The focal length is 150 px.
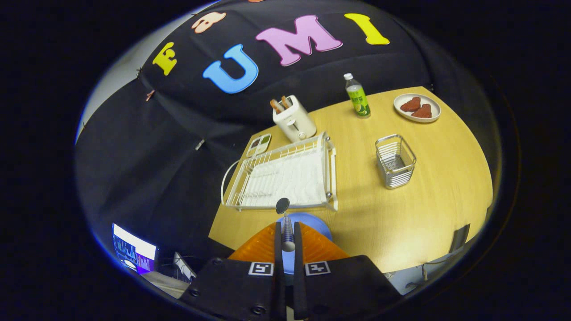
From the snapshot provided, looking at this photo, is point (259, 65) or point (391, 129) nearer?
point (391, 129)

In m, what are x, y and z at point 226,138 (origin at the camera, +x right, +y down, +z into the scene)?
(-0.510, -0.262, 1.099)

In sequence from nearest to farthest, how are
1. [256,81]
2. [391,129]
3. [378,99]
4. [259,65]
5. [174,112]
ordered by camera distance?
1. [391,129]
2. [378,99]
3. [259,65]
4. [256,81]
5. [174,112]

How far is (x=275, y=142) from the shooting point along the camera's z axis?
2.487 ft

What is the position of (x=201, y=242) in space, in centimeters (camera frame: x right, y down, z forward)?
(-63.4, 63.5, 77.8)

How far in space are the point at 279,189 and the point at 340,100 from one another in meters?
0.640

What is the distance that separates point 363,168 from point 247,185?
490 millimetres

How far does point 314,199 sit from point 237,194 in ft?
1.315

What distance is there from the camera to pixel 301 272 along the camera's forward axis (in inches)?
2.41

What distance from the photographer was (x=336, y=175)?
42.4 centimetres

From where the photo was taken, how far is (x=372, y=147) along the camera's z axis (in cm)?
40.6

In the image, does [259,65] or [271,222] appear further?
[259,65]

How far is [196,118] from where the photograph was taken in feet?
2.972

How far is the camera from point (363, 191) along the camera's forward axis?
13.45 inches

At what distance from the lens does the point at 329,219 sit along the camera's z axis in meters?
0.346

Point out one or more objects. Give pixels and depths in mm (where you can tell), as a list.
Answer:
- toaster (294, 119): 527 mm
- wooden bench (401, 214): 242 mm
- blue plate (312, 223): 332 mm
- dish rack (285, 175): 537 mm
- metal wire basket (395, 162)
- green bottle (357, 96): 425 mm

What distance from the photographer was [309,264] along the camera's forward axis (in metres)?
0.066

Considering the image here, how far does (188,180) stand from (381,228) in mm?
1111
